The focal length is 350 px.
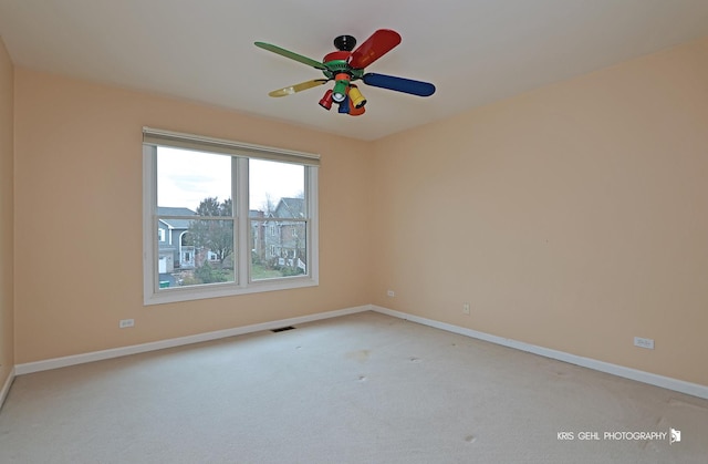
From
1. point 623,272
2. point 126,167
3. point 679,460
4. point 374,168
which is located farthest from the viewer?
point 374,168

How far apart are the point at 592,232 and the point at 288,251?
3406mm

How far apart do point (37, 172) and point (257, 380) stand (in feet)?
8.54

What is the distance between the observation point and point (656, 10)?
2.22 m

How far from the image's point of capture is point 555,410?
240cm

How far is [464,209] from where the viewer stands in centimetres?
413

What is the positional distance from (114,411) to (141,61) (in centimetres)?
264

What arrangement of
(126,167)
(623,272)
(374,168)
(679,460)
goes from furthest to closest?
(374,168) > (126,167) > (623,272) > (679,460)

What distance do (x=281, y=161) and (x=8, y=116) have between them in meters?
2.46

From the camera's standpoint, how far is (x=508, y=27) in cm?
241

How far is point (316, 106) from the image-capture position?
155 inches

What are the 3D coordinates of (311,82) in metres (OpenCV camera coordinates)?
(-0.30, -1.05, 2.50)

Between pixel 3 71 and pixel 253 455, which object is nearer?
pixel 253 455

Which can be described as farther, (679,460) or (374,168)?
(374,168)

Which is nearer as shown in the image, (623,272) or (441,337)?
(623,272)

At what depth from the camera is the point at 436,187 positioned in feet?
14.6

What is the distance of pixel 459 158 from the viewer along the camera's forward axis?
4168mm

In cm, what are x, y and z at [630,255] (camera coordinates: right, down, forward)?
(227, 19, 291)

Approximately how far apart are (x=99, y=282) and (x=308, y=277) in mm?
2370

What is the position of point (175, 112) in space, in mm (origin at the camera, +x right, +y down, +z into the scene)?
(-1880, -1257, 3730)

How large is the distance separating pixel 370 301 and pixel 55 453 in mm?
3955

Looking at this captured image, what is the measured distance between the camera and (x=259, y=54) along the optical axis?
2.78 metres

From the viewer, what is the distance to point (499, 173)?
149 inches
